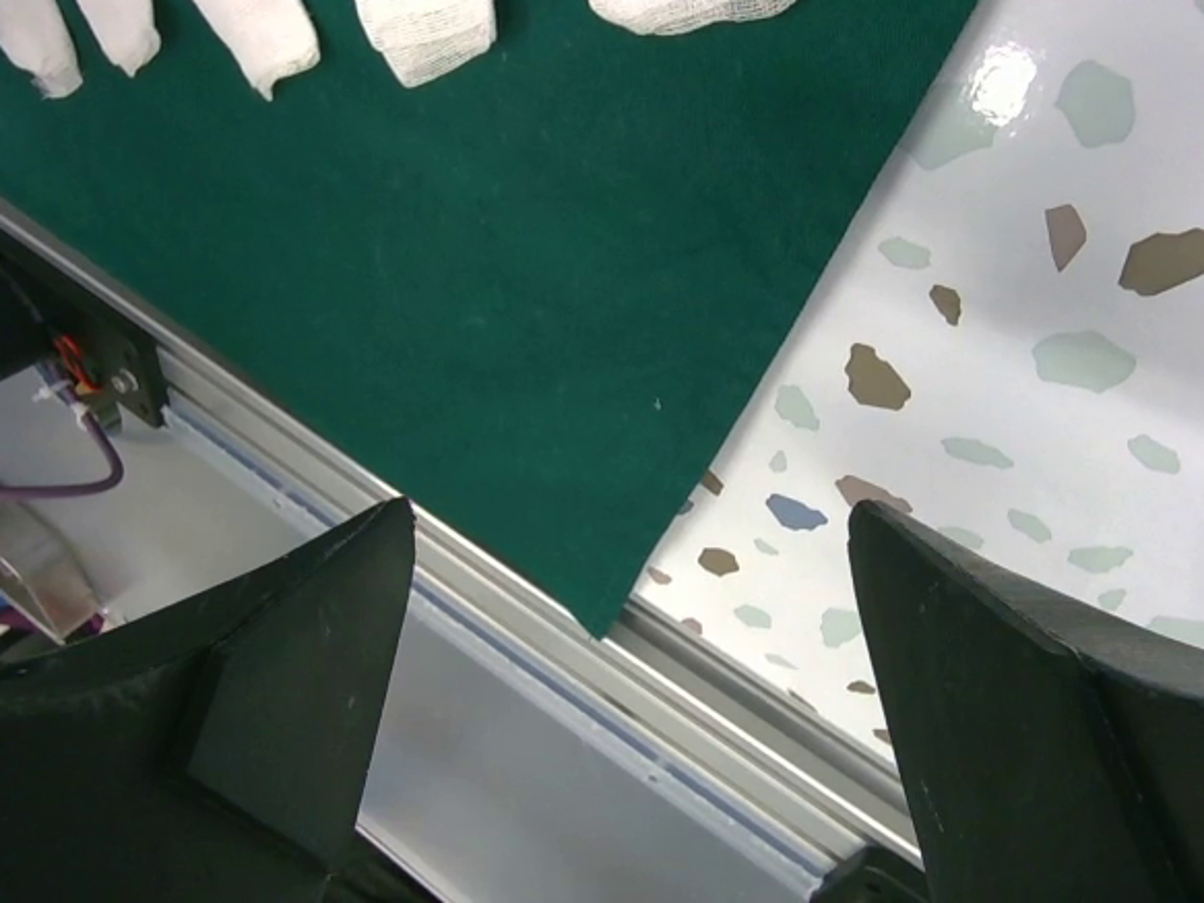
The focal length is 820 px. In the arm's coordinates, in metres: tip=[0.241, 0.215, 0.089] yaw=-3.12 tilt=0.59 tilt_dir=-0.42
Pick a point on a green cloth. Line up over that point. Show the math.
Green cloth: at (519, 277)
Spot straight below the gripper: (794, 332)
Offset right in the picture ≈ -0.087 m
Offset up in the picture ≈ -0.007 m (measured parallel to the ground, though from here the point appears above the landing spot)
Picture right, in the arm's axes = (cos(yaw), sin(yaw)) = (cos(-3.12), sin(-3.12)) = (-1.000, -0.022)
Picture up, in the arm's axes = (-sin(yaw), cos(yaw)) = (0.022, -1.000)
Move = offset right · picture right + offset up · picture up = -0.087 · (-1.000, -0.022) + (-0.007) · (0.022, -1.000) = (0.087, 0.009) m
Goal = tip + move = (0.241, 0.215) + (0.087, 0.009) = (0.328, 0.224) m
Length of the move = √(0.087² + 0.009²) = 0.087 m
Already lined up (within 0.02 m)? 0.087 ≥ 0.02, so no
